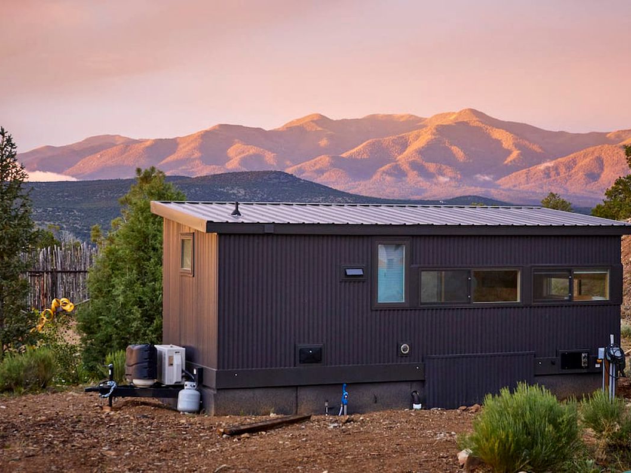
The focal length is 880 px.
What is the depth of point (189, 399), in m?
10.13
